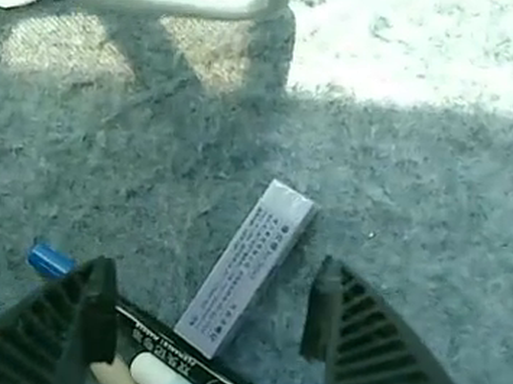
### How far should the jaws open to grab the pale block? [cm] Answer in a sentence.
In reality, the pale block is 1.8 cm wide.

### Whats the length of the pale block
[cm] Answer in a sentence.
In the real world, the longest dimension of the pale block is about 6.1 cm.

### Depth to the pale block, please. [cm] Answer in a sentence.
From the viewpoint of this photo, the pale block is 21.2 cm away.

